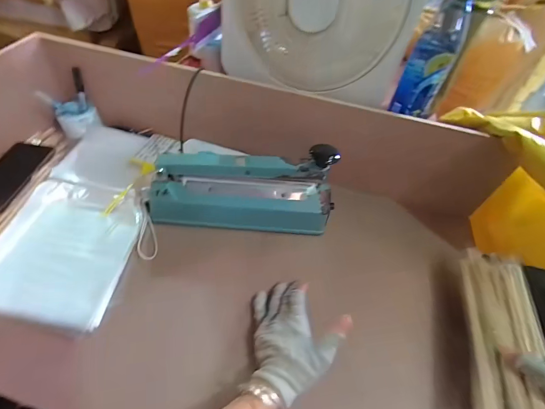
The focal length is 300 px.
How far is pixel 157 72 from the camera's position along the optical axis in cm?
60.1

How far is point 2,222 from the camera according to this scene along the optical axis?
1.508 ft

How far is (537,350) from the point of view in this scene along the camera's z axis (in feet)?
1.32

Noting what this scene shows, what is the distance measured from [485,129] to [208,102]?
0.52m

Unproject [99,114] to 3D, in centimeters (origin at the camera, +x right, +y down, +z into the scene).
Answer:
(-37.3, -19.3, 63.4)

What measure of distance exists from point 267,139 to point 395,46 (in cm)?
29.1

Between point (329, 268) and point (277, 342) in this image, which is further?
point (329, 268)

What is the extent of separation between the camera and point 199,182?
1.614 ft

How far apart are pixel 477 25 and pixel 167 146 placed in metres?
0.57

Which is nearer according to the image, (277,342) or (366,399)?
(277,342)

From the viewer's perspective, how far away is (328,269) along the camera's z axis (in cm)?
60.3

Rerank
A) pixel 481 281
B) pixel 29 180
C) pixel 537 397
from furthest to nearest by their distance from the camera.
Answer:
pixel 29 180, pixel 481 281, pixel 537 397

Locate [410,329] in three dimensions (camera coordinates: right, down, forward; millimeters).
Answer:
(218, 199, 499)

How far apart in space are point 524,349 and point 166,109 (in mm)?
700

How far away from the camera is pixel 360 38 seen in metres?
0.49

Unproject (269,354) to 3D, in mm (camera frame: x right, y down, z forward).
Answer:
(-5, 189, 386)

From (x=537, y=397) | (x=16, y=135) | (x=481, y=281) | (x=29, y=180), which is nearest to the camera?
(x=537, y=397)

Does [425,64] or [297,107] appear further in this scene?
[297,107]

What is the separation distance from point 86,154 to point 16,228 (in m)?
0.19

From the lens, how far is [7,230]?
0.46m

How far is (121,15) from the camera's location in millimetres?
1112

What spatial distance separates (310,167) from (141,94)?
0.40 metres

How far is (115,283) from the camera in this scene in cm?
44.4
